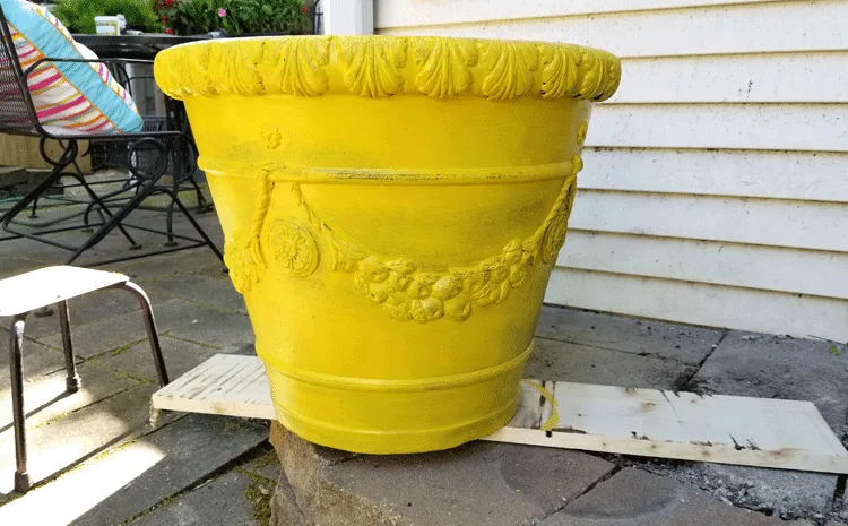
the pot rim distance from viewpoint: 34.4in
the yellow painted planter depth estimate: 36.9in
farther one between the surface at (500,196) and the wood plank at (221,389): the wood plank at (221,389)
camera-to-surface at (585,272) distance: 67.0in
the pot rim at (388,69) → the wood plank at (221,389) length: 22.2in
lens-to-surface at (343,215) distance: 37.1in
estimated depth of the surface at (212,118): 38.6in
